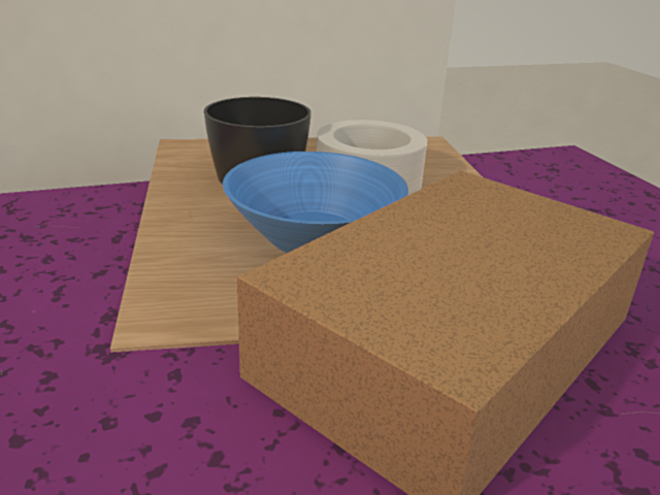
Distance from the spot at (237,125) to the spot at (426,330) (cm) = 32.5
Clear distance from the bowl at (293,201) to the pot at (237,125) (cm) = 1.5
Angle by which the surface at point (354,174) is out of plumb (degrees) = 35
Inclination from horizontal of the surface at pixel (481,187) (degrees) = 0
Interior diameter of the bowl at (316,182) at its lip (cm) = 13.9
